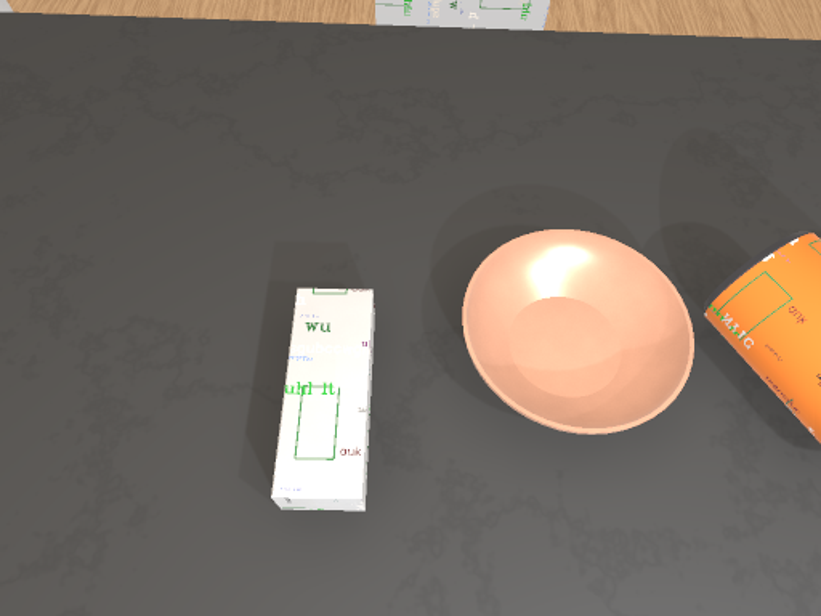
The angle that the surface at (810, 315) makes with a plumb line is 55 degrees.
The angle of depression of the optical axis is 60 degrees.
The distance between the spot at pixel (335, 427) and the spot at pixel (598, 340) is 17.4 centimeters.
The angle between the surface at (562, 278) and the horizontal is 33 degrees.
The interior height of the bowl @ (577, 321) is 3.0 centimeters.
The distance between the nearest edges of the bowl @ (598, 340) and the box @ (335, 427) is 5.3 centimeters.
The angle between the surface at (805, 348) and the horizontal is 55 degrees.
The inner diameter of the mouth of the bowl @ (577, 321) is 12.8 centimeters.
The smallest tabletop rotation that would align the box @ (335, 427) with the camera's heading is 0 degrees.
